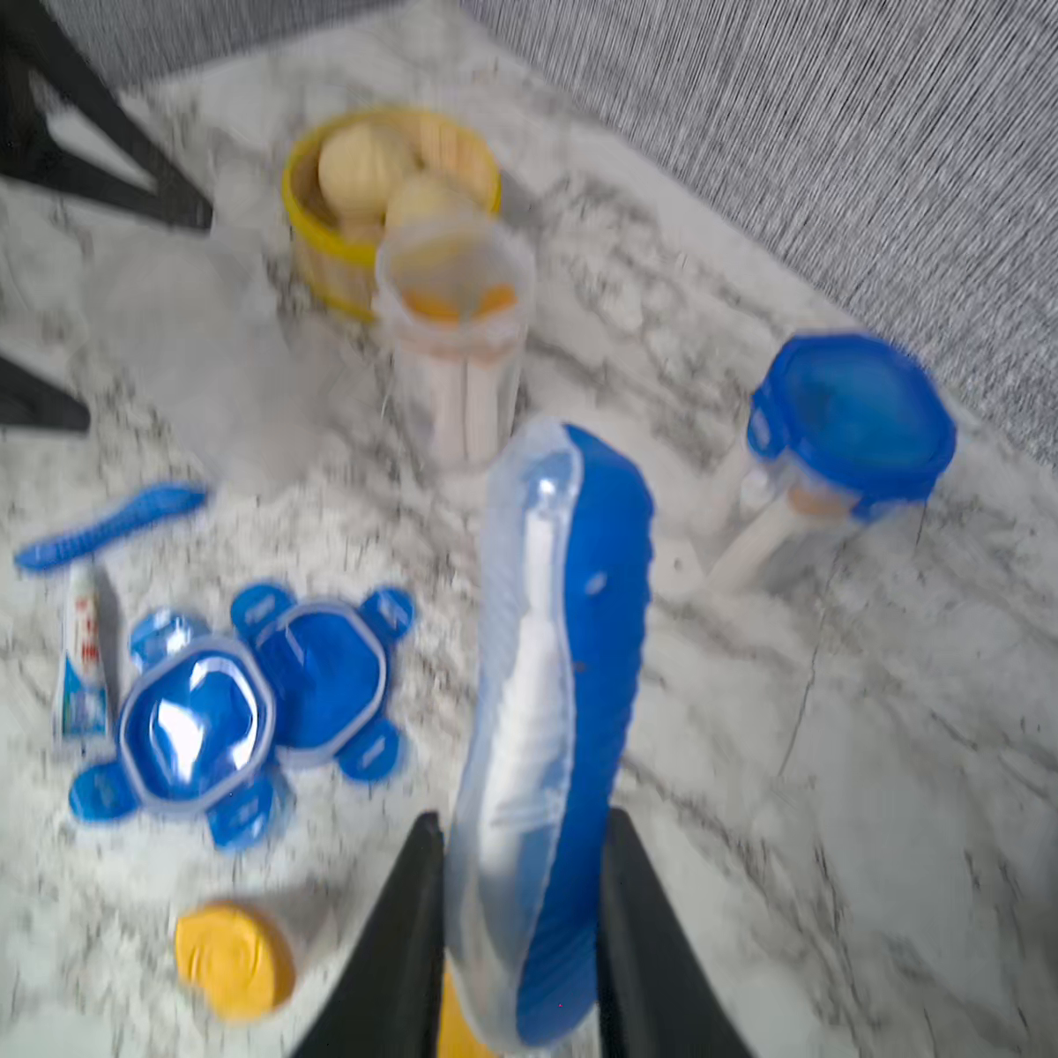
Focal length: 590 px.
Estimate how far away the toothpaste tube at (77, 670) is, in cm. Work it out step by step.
True size ~ 10.1 cm
Opposite edges: (69, 572), (84, 755)
Apparent size = sqrt((84 - 69)**2 + (755 - 572)**2) = 184 px
Depth = focal length * true size / apparent size = 590 * 10.1 / 184 = 32.4 cm
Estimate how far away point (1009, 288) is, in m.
0.44
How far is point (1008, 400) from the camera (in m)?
0.47
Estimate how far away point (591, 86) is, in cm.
65.1
